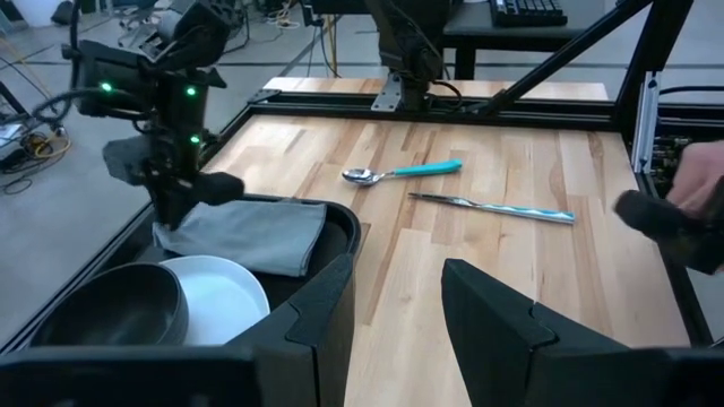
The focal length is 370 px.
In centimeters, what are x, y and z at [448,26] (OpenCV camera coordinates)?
(20.4, -44.2, 89.3)

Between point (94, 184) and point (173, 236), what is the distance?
2.16 m

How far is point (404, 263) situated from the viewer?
0.48 metres

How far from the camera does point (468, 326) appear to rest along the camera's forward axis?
0.276 ft

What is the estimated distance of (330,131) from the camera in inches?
28.67

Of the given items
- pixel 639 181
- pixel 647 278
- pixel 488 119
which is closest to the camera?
pixel 647 278

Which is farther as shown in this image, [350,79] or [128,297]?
[350,79]

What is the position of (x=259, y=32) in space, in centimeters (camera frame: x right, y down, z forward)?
(-113.2, -187.2, 390.3)

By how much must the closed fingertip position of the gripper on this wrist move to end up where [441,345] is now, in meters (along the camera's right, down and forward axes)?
(0.072, 0.130, 0.284)

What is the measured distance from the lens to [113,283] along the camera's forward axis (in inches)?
16.72

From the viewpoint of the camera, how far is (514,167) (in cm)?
58.6

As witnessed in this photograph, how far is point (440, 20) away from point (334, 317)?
931 mm

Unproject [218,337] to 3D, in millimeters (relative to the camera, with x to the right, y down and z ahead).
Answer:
(-171, 153, 425)

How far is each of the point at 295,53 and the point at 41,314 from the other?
129.93 inches

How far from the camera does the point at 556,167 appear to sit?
0.57 meters

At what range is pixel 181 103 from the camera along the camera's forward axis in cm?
41.8

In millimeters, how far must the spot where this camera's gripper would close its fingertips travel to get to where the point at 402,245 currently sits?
393

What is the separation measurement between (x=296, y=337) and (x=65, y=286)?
58.0 centimetres

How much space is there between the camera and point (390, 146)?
66.6 centimetres

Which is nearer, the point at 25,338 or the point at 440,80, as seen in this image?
the point at 25,338

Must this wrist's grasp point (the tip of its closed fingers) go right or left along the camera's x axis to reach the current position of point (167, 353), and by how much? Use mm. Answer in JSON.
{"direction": "left", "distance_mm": 29}

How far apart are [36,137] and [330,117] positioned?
2.87 meters

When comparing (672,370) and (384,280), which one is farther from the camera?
(384,280)

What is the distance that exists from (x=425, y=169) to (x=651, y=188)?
0.32 meters

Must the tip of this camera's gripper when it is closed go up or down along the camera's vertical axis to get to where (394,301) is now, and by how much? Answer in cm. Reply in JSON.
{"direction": "down", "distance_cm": 9.4}

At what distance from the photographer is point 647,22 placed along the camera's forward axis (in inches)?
20.54

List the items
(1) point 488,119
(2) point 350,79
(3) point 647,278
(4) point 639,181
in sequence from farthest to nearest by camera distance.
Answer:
(2) point 350,79, (1) point 488,119, (4) point 639,181, (3) point 647,278
